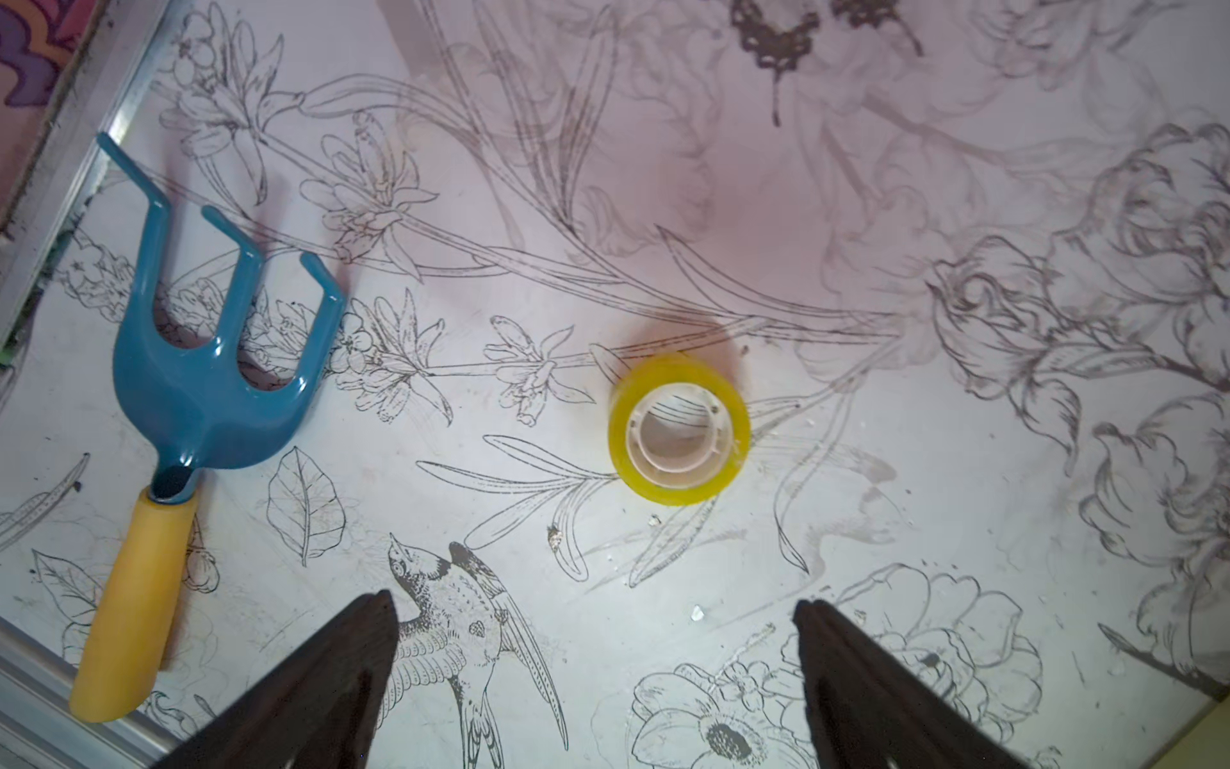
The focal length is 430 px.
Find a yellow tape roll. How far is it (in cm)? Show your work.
Location: (672, 370)
Endpoints: (623, 378), (728, 483)
Span in the image = √((728 - 623)² + (483 - 378)²) = 148 px
True span ≈ 4.8 cm
Distance from the camera = focal length · true span / span in the image = 430 · 4.8 / 148 = 13.9 cm
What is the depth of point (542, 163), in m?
0.142
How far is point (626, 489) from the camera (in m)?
0.166
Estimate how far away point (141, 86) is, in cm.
14.1
